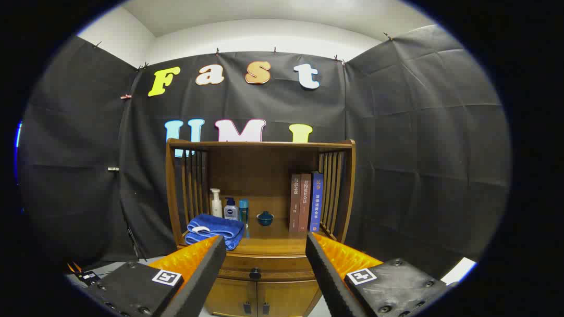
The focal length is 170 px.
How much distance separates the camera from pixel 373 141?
1.011 meters

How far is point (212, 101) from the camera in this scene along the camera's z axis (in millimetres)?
1073

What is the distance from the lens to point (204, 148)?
22.31 inches

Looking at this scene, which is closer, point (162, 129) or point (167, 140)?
point (167, 140)

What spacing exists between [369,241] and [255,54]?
71.00 inches

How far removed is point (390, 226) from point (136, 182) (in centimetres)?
178.9

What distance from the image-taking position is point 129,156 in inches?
36.77

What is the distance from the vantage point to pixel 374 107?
100.4 centimetres

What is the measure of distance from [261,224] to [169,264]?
65.8cm

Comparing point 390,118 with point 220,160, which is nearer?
point 220,160

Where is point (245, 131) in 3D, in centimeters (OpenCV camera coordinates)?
(-23.8, -20.6, 108.9)

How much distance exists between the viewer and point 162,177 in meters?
0.996

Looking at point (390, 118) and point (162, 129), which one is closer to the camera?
point (390, 118)

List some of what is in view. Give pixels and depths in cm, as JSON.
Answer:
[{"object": "small dark blue bowl", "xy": [265, 217], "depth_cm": 67.0}, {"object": "top rail", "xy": [262, 143], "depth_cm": 45.0}, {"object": "folded blue towel", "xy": [214, 229], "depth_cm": 48.3}, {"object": "countertop", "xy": [273, 245], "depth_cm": 50.3}, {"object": "round dark knob", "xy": [255, 274], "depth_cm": 39.8}]

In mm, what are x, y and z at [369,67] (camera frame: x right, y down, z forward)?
(689, -806, 1011)

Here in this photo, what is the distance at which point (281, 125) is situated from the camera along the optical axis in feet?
3.705

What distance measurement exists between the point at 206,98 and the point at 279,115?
548 mm

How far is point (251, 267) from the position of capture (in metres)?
0.429
